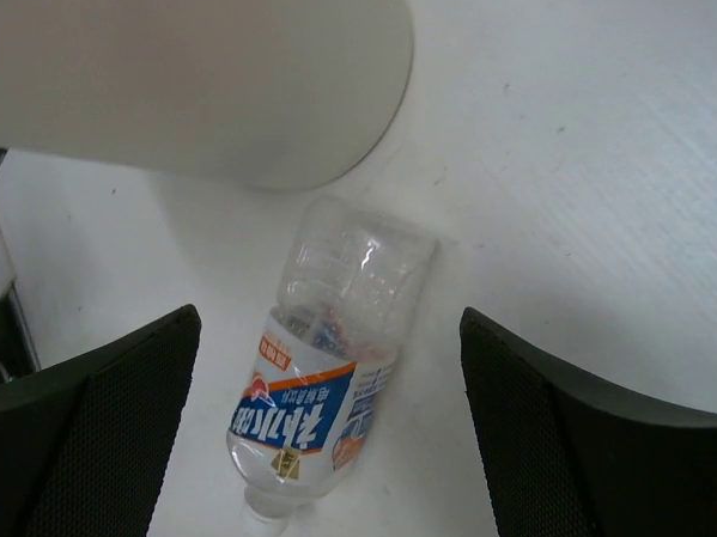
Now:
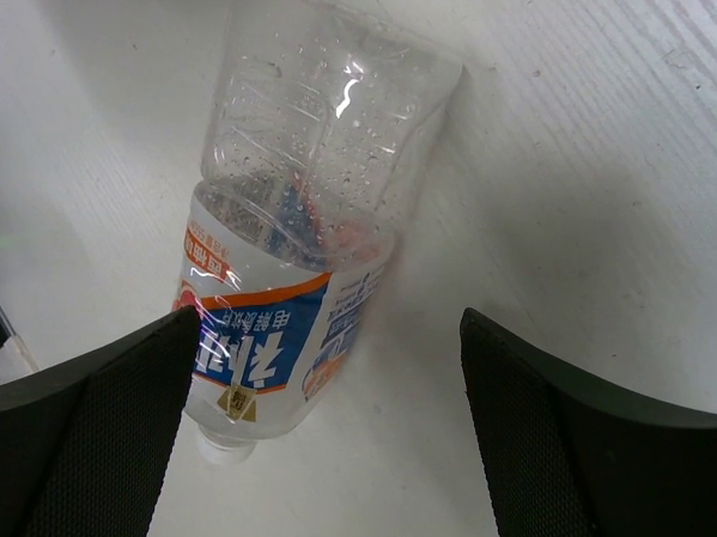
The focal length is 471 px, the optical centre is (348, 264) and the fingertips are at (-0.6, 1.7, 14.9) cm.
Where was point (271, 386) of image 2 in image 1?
[311, 448]
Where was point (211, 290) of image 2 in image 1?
[276, 376]
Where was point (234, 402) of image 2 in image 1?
[283, 462]
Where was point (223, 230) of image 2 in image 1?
[288, 335]
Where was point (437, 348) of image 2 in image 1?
[431, 434]
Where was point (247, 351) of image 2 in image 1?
[297, 418]
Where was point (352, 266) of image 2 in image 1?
[370, 360]
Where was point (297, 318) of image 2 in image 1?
[333, 394]
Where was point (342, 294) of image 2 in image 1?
[363, 380]
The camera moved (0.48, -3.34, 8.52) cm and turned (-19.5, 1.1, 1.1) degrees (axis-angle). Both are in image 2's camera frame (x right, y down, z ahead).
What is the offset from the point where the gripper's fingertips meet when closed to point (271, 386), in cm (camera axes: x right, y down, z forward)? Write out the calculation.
In image 1: (311, 448)
Lens distortion: small
Without the rotation = (311, 448) rotated by (19.5, -1.1, -1.1) degrees = (306, 280)
Parallax in y = 280 - 386 = -106 px
Pixels from centre = 280 - 264 = 16 px
Depth = (focal length * move down - pixels from centre * move ahead) / parallax = (471 * (-3.34) - 16 * 8.52) / (-106) = (-1573.14 - 136.32) / (-106) = -1709.46 / (-106) = 16.1 cm
Right of the camera = (x - centre x) * depth / focal length = (271 - 348) * 16.1 / 471 = -2.6 cm
Down from the camera = (y - centre y) * depth / focal length = (386 - 264) * 16.1 / 471 = 4.2 cm
From the fingertips = (right, down, depth) - fingertips = (-2.6, 4.2, 16.1) - (-0.6, 1.7, 14.9) = (-2.0, 2.5, 1.2) cm
Between the fingers? no
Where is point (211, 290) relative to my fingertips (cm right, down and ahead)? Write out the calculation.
In image 1: (276, 376)
Lens distortion: small
Without the rotation = (276, 376) rotated by (19.5, -1.1, -1.1) degrees = (269, 215)
Parallax in y = 215 - 290 = -75 px
Pixels from centre = 215 - 264 = -49 px
Depth = (focal length * move down - pixels from centre * move ahead) / parallax = (471 * (-3.34) - (-49) * 8.52) / (-75) = (-1573.14 - (-417.48)) / (-75) = -1155.66 / (-75) = 15.4 cm
Right of the camera = (x - centre x) * depth / focal length = (211 - 348) * 15.4 / 471 = -4.5 cm
Down from the camera = (y - centre y) * depth / focal length = (290 - 264) * 15.4 / 471 = 0.9 cm
From the fingertips = (right, down, depth) - fingertips = (-4.5, 0.9, 15.4) - (-0.6, 1.7, 14.9) = (-3.9, -0.8, 0.5) cm
Between the fingers? maybe
